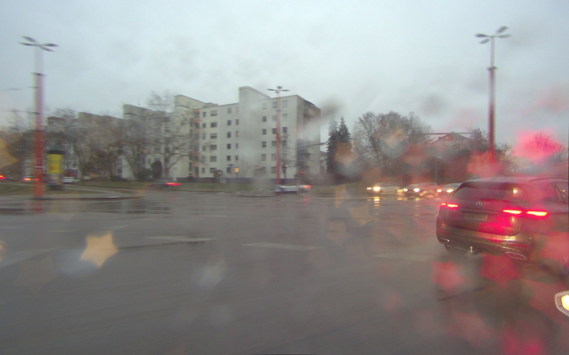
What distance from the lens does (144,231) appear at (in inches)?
303

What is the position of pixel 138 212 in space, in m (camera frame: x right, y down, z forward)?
(-5.92, 1.27, 11.67)

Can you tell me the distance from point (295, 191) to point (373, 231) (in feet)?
84.1

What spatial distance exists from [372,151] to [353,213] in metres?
42.5

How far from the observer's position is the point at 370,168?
53331 millimetres

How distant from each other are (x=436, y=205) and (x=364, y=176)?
166ft

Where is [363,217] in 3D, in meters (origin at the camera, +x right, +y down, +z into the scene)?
(2.89, 1.37, 11.04)

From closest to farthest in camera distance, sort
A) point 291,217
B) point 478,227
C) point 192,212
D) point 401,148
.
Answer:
point 478,227 → point 291,217 → point 192,212 → point 401,148

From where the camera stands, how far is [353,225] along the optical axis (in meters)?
9.07

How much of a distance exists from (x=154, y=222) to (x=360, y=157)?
46239mm

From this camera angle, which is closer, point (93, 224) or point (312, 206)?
point (93, 224)

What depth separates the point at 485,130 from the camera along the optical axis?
23.0m

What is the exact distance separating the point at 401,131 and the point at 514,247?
77.2 feet

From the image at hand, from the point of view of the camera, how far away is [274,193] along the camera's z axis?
118ft

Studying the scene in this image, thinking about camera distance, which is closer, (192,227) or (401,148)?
(192,227)

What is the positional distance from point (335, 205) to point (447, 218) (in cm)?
1043

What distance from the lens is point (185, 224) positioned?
29.5 ft

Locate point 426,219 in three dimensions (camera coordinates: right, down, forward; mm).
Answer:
(2390, 648, 4970)

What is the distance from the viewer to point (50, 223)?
864 centimetres

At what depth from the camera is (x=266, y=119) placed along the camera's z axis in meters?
65.4

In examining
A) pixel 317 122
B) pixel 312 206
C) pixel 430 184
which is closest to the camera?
pixel 430 184

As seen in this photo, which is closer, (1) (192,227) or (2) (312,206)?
(1) (192,227)

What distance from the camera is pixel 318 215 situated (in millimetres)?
11306
